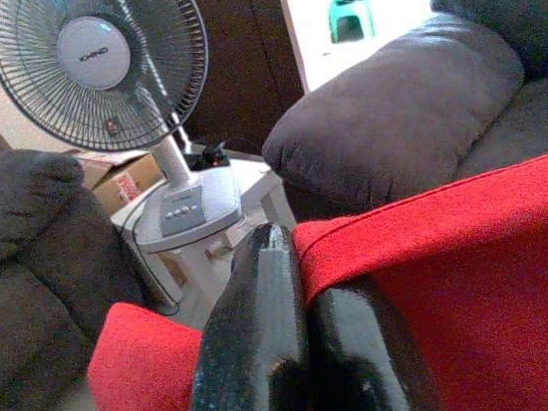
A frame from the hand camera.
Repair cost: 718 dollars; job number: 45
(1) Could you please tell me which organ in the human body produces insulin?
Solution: Insulin is produced by the pancreas.
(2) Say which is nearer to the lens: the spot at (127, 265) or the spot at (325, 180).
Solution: The spot at (325, 180)
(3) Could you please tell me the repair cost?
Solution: The repair cost is 718 dollars.
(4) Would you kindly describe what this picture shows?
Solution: A black gripper is in front of a red cloth, with dark cushioned seats on both sides and a fan standing on a small light-coloured table.
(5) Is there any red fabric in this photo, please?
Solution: Yes, there is.
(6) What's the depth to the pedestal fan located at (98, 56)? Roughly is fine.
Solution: Approx. 597mm
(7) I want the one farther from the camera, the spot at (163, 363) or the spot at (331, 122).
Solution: The spot at (331, 122)
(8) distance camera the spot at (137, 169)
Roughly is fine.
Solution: Approx. 1125mm
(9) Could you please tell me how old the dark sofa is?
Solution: I'm sorry, but the sofa's age can't be determined from a photo.
